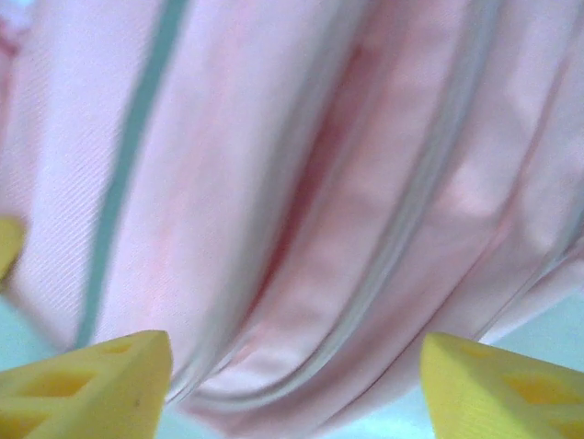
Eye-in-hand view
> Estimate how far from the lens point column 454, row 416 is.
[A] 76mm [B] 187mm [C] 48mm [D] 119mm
A
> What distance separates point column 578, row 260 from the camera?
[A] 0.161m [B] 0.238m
A
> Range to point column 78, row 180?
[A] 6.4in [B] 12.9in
A
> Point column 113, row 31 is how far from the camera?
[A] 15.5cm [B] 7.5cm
A
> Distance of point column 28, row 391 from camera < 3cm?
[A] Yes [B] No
B
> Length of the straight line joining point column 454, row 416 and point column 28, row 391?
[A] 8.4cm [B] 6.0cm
A
